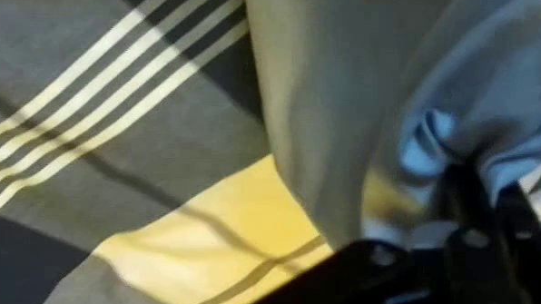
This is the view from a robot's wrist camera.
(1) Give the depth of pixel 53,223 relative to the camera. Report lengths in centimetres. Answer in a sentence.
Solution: The estimated depth of pixel 53,223 from the camera is 39 centimetres.
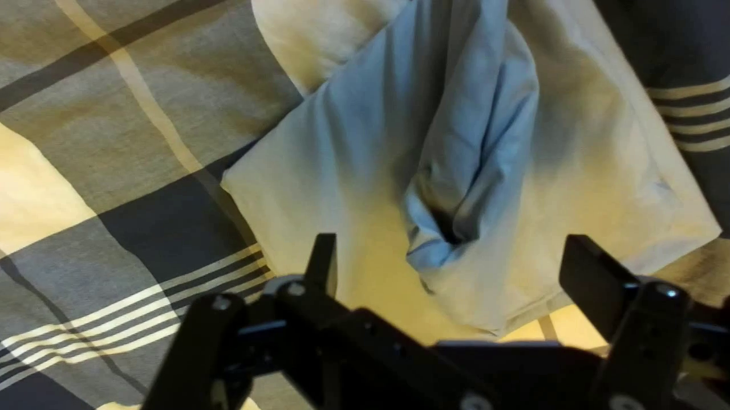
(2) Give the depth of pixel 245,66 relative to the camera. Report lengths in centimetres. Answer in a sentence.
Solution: The estimated depth of pixel 245,66 from the camera is 22 centimetres.
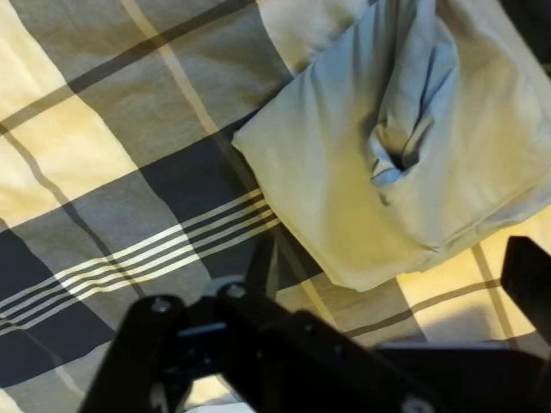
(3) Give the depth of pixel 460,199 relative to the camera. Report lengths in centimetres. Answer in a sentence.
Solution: The estimated depth of pixel 460,199 from the camera is 32 centimetres.
